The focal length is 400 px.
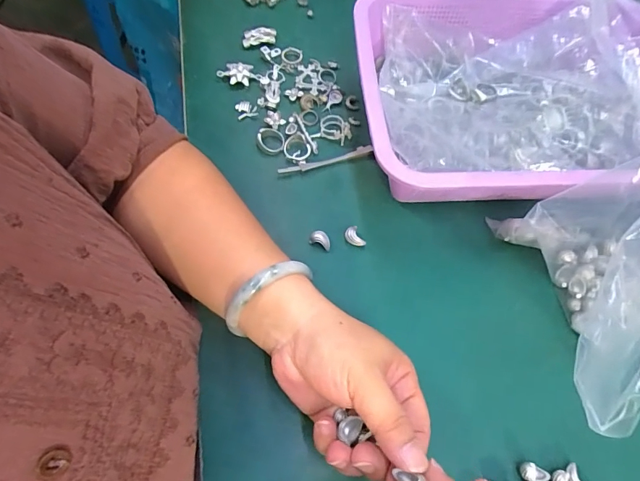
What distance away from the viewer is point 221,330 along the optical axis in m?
0.313

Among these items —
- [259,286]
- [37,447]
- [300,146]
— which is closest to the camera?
[37,447]

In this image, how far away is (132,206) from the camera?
289mm

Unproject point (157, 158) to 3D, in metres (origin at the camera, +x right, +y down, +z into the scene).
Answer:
(-0.120, -0.060, 0.296)

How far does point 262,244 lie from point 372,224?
125 millimetres

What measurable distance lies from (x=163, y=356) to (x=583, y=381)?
0.226m

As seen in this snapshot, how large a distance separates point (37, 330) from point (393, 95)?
321 mm

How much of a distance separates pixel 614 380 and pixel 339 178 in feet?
0.851

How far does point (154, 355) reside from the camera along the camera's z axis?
0.743ft

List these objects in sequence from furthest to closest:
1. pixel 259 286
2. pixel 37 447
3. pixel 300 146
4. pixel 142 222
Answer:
pixel 300 146 → pixel 142 222 → pixel 259 286 → pixel 37 447

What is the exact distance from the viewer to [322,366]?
0.226 meters

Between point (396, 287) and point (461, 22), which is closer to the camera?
point (396, 287)

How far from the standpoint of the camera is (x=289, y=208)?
1.211ft

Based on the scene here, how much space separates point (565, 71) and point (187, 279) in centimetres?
38.7

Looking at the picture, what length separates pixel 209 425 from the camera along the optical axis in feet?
0.954

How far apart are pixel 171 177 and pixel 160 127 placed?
0.141ft

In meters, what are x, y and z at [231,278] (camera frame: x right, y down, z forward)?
(-0.060, 0.026, 0.273)

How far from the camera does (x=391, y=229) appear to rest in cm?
36.7

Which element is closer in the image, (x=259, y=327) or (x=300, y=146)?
(x=259, y=327)

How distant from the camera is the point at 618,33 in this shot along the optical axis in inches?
13.70

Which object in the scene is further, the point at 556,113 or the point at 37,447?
the point at 556,113

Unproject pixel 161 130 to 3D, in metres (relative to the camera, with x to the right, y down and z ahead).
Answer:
(-0.120, -0.083, 0.304)

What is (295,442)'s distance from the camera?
0.289m
